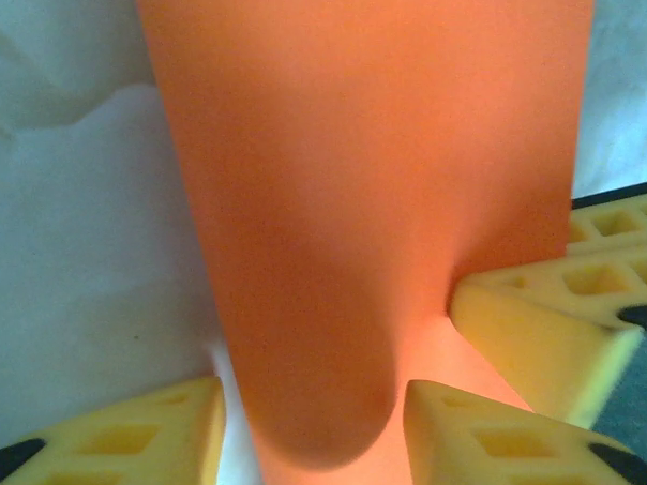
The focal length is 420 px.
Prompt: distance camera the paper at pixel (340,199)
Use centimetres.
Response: 8.4 centimetres.

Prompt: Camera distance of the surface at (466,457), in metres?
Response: 0.061 metres.

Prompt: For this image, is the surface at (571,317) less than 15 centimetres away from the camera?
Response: Yep.

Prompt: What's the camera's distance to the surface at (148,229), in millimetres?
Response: 75 millimetres.

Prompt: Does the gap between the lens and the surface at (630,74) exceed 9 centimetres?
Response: Yep.

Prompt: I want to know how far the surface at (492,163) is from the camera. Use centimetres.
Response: 9.8 centimetres.

